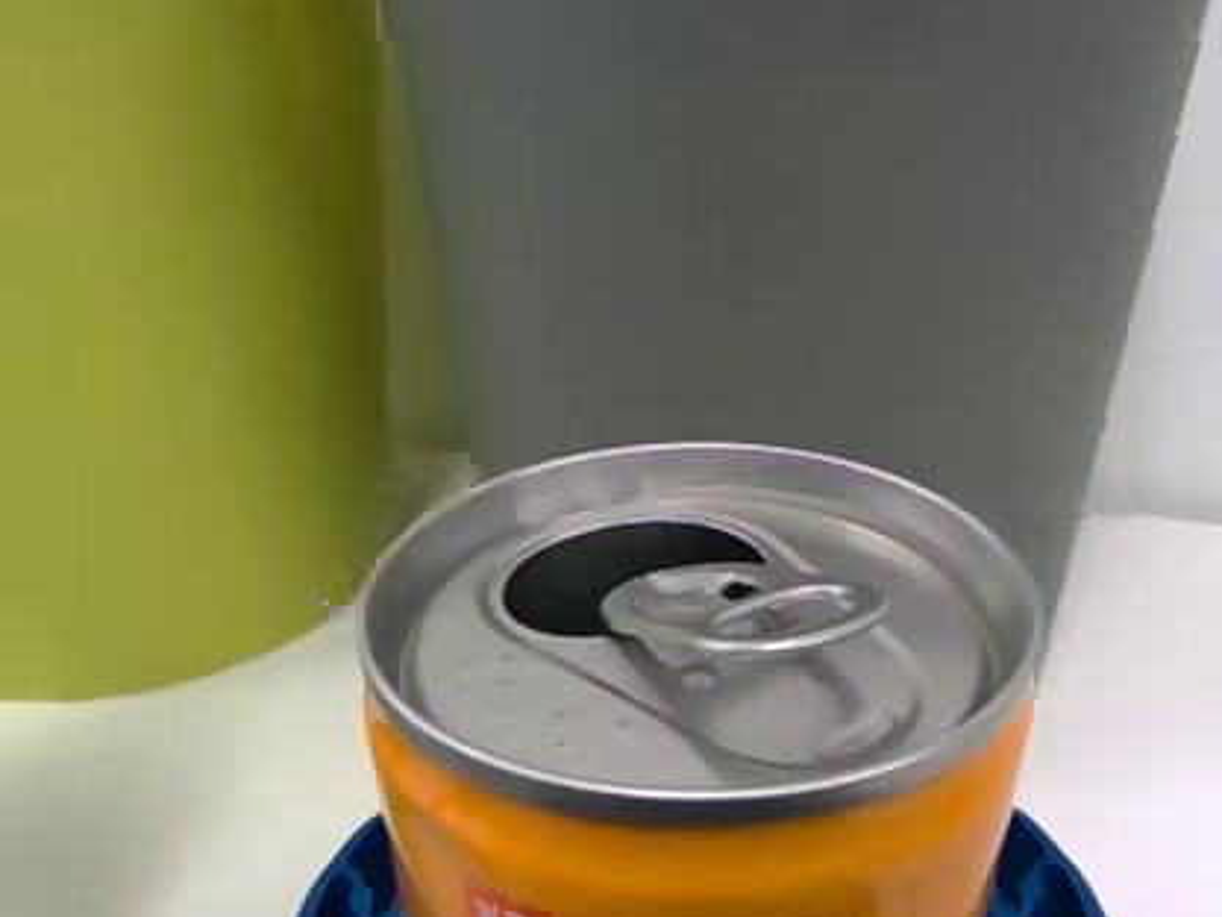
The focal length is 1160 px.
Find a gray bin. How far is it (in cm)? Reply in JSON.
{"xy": [903, 101], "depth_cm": 20.0}
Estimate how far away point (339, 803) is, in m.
0.284
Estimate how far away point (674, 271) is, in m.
0.219
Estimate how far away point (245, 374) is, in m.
0.308
